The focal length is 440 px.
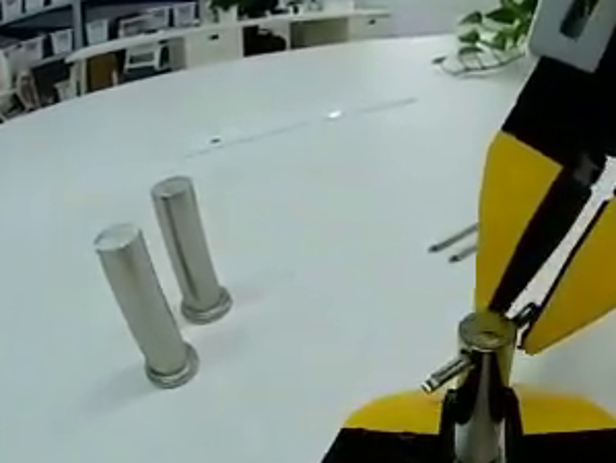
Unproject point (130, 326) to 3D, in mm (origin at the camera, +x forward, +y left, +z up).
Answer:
(161, 73, -37)

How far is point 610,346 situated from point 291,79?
65.2 cm

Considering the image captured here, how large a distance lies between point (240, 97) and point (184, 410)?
1.701 feet

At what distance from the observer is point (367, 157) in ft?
1.178

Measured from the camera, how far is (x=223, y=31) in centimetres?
269.7

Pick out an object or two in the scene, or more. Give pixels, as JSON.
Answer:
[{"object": "cotter pin", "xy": [448, 371]}]

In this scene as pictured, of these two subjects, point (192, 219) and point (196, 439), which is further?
point (192, 219)

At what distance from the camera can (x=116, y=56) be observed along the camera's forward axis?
4.233 metres

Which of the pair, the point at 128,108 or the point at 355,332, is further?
the point at 128,108

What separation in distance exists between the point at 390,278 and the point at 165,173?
0.245 metres

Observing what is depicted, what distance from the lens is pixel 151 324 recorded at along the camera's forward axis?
0.160 meters

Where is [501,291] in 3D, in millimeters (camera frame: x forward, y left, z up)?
(98, -47, -15)

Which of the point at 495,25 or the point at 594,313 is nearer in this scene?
the point at 594,313

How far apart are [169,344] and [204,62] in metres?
2.907

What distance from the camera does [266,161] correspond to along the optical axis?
374mm

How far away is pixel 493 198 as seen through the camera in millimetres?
96

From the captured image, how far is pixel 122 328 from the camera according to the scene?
0.674 ft

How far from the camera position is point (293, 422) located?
150mm
